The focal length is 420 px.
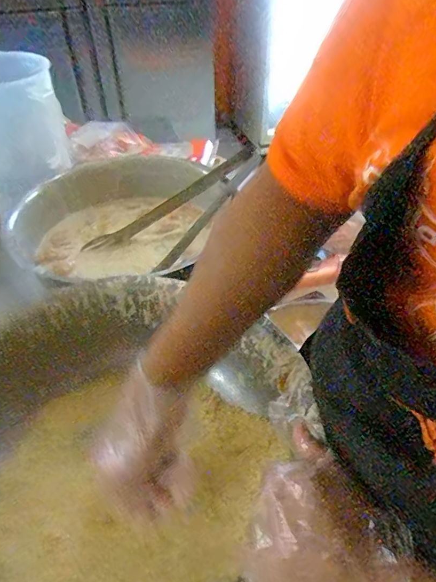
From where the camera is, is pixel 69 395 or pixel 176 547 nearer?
pixel 176 547

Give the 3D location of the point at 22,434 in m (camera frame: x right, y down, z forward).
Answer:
(-0.218, 0.161, 0.458)

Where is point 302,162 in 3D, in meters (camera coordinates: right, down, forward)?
(0.074, -0.110, 0.374)

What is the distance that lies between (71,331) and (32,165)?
61.2cm

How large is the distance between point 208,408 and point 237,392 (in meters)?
0.041

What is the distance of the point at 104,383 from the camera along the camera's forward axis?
52.2 cm

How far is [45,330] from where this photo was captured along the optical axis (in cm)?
47.7

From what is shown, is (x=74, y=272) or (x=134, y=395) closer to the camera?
(x=134, y=395)

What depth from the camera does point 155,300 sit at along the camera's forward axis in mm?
516

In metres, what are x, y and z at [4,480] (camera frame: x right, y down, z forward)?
(-0.224, 0.200, 0.425)

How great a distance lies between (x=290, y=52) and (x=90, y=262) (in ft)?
5.474

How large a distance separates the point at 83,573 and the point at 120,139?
90.0 centimetres

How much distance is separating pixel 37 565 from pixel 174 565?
12.6cm

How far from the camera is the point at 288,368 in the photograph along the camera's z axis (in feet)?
1.397

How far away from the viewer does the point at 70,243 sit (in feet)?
2.312

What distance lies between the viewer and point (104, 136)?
0.999m

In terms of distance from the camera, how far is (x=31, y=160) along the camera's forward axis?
945mm

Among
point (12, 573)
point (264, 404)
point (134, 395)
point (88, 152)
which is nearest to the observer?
point (12, 573)

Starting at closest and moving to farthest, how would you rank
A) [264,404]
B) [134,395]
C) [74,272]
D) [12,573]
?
[12,573] < [264,404] < [134,395] < [74,272]

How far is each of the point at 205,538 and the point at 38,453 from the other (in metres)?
0.214

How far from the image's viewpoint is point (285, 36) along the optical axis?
70.75 inches

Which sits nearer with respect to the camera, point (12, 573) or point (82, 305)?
point (12, 573)

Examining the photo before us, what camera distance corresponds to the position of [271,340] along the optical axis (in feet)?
1.483
